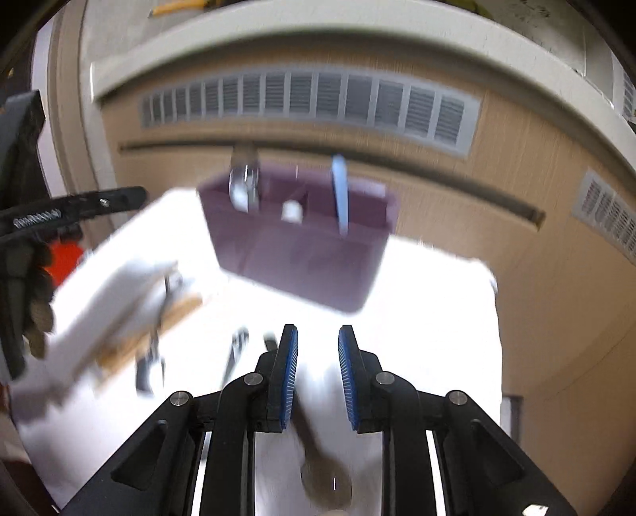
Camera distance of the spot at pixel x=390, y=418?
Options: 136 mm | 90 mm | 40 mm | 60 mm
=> 60 mm
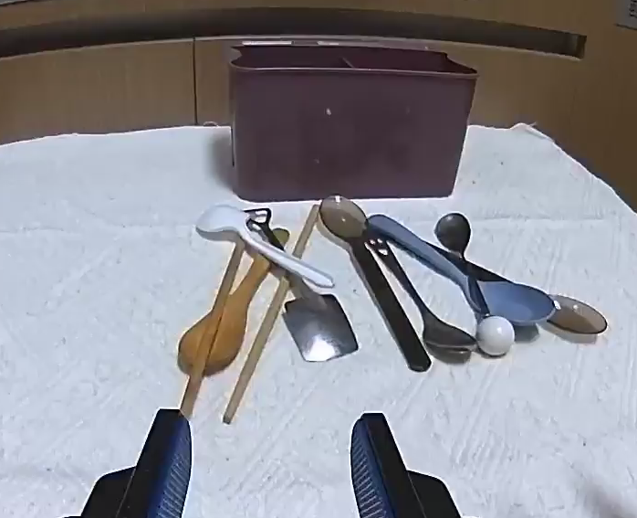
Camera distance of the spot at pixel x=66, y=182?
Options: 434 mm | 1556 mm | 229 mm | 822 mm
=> 434 mm
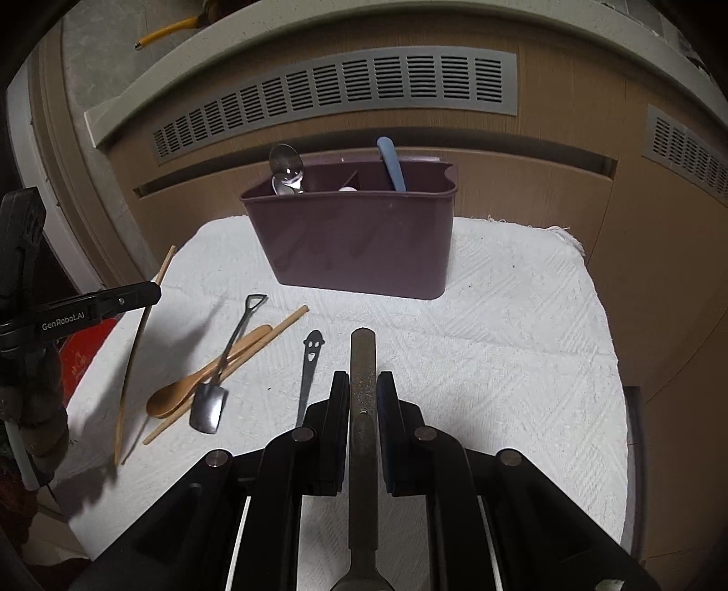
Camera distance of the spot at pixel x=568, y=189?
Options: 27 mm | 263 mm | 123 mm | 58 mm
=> 263 mm
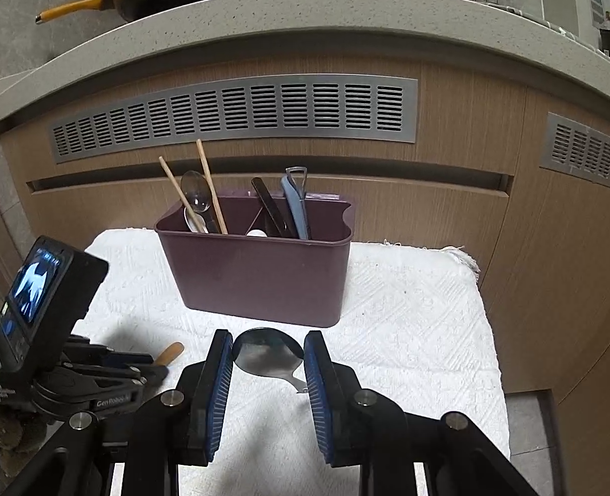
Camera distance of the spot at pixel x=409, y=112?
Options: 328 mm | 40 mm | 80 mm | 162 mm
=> 328 mm
